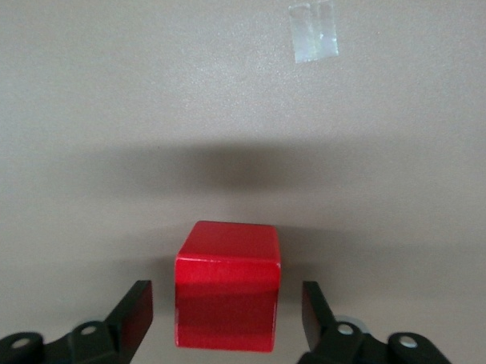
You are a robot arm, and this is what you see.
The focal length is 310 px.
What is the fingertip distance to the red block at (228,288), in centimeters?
2.4
